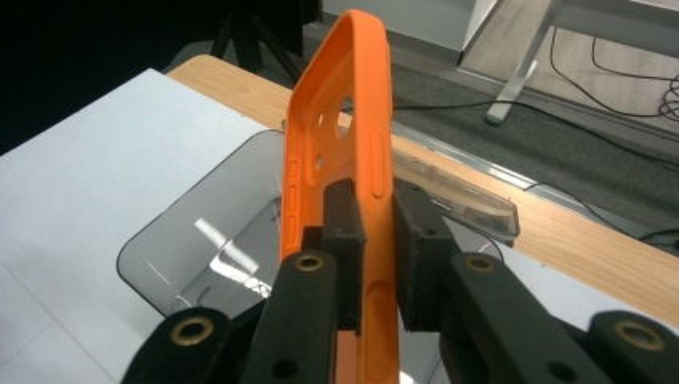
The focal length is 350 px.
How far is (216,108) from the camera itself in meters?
0.489

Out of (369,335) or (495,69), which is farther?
(495,69)

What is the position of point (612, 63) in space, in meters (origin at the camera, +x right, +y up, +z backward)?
(1.332, 0.628, -1.672)

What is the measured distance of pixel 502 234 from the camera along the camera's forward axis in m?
0.255

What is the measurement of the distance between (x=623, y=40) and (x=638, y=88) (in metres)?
0.436

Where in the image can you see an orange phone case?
(340, 136)

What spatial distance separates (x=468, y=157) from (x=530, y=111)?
0.426 m

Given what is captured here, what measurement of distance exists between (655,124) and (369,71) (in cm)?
185.6

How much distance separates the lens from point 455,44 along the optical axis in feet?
5.438

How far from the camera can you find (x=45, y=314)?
315 millimetres

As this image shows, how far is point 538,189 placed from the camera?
122.1 centimetres

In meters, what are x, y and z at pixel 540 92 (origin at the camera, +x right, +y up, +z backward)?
(0.905, 0.449, -1.542)

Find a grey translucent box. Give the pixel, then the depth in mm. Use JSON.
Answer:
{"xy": [199, 247], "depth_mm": 314}

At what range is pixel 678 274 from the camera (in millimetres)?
353

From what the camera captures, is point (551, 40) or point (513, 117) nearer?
point (513, 117)

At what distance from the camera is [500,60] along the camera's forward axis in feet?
5.686

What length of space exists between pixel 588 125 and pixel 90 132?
1.672 m

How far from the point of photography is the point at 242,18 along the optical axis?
4.828 feet

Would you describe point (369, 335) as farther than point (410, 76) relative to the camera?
No
